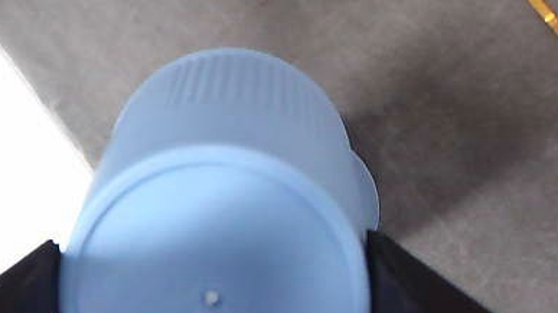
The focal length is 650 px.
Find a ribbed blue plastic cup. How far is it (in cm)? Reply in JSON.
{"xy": [221, 307], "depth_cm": 12.0}
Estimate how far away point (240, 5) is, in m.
0.390
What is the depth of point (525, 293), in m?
0.350
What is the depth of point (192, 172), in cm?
11.6
